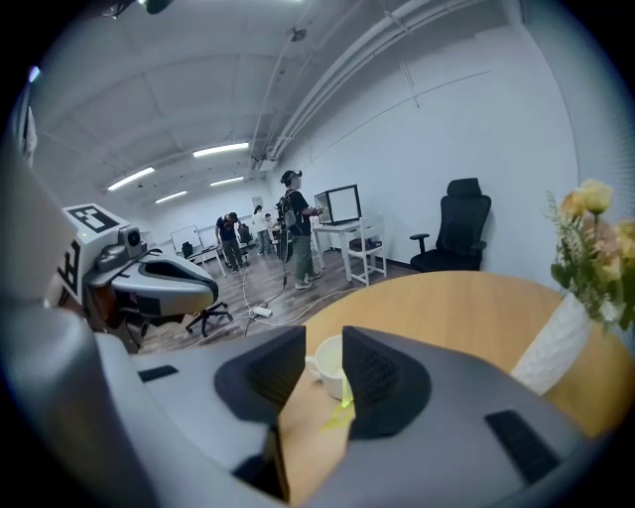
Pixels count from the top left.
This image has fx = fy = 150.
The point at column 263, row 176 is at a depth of 5.55 m.
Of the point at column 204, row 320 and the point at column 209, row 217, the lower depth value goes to the point at column 204, row 320.
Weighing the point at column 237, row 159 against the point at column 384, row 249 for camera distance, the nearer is the point at column 384, row 249.
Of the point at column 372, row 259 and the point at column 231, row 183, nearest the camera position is the point at column 372, row 259.
